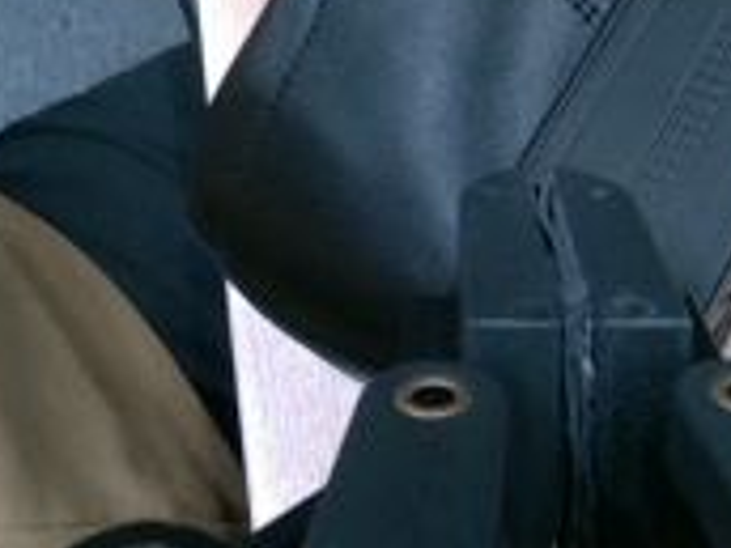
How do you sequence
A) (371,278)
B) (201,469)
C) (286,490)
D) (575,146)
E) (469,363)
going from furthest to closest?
(201,469), (286,490), (371,278), (575,146), (469,363)

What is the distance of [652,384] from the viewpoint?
3.06 inches

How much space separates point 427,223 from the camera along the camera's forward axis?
5.45 inches

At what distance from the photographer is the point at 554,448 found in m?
0.080

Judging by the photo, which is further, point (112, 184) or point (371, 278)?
point (112, 184)

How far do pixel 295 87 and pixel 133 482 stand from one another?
0.428ft

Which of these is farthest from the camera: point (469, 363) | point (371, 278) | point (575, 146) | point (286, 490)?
point (286, 490)

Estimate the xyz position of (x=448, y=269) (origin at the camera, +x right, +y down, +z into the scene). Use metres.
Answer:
(0.011, -0.001, 0.124)

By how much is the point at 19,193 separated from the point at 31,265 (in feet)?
0.209

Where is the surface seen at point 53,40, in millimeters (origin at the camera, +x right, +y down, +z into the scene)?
(-333, -253, 1009)

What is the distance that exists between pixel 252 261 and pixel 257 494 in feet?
0.212

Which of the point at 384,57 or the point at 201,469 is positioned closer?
the point at 384,57

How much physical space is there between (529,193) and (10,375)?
165 millimetres

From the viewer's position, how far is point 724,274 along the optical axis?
0.091 m

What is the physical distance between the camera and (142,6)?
0.995 metres

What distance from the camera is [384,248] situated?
0.141 metres

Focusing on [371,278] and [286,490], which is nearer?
[371,278]

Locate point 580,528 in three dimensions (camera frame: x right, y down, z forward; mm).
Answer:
(19, 22, 83)

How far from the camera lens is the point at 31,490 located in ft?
0.714

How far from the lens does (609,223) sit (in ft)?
0.292

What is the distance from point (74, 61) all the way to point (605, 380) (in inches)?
39.41

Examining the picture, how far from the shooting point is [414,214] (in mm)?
140

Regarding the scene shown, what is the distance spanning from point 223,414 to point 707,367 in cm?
22.4
